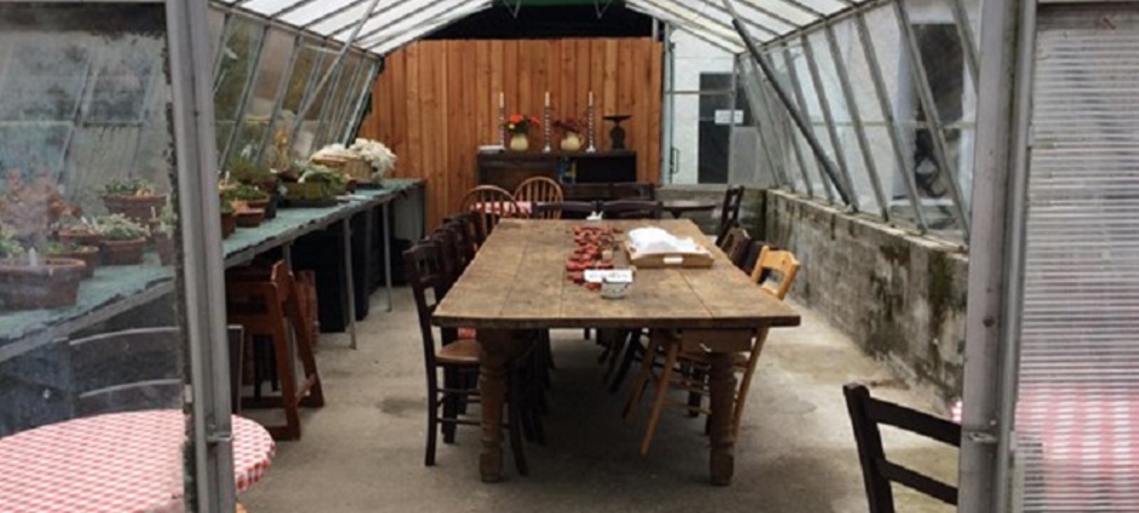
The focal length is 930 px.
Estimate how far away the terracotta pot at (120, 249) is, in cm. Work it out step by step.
Endpoints: (99, 251), (144, 249)
Physical size ≈ 7.7 cm
Apparent size = sqrt((144 - 99)^2 + (251 - 249)^2) = 45 px
Depth = focal length * physical size / apparent size = 930 * 7.7 / 45 = 159.1 cm
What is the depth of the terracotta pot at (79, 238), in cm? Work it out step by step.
Endpoints: (58, 236), (101, 238)
Physical size ≈ 7.7 cm
Apparent size = sqrt((101 - 58)^2 + (238 - 236)^2) = 43 px
Depth = focal length * physical size / apparent size = 930 * 7.7 / 43 = 166.5 cm
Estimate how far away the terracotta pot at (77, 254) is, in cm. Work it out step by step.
Endpoints: (47, 255), (97, 262)
Physical size ≈ 9.0 cm
Apparent size = sqrt((97 - 47)^2 + (262 - 255)^2) = 50 px
Depth = focal length * physical size / apparent size = 930 * 9.0 / 50 = 167.4 cm
